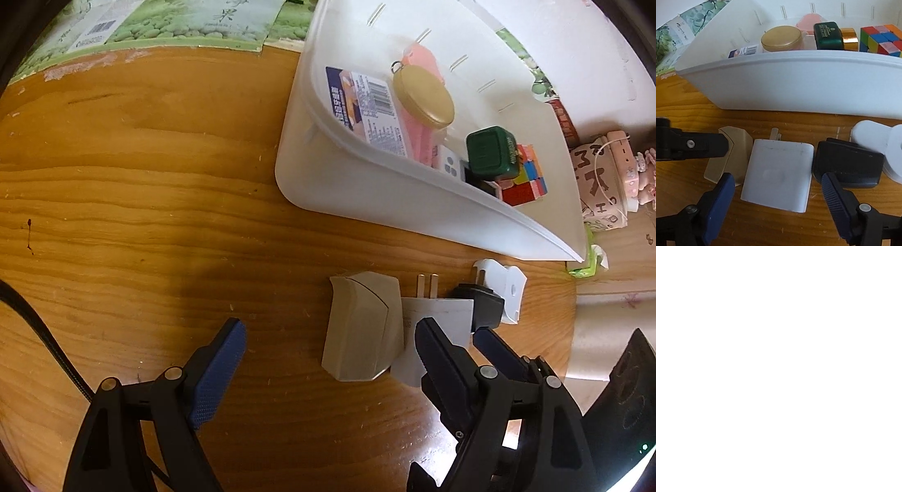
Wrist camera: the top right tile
The direct distance between the green box at pixel x=827, y=34 and the white bin at pixel x=829, y=87 works out to 58 millimeters.
The direct distance between the black adapter at pixel x=849, y=166 and the beige angular box at pixel x=736, y=154 works out to 100 millimeters.
The direct distance between the colour cube at pixel x=889, y=41 and the gold-lidded jar at pixel x=782, y=39 works out to 127 millimeters.
Measured from the camera, the closer of the beige angular box at pixel x=736, y=154 and the black adapter at pixel x=849, y=166 is the black adapter.
The white charger at pixel x=779, y=172 is roughly 54 millimeters across.
The colour cube at pixel x=889, y=41 is at a depth of 127 millimeters.
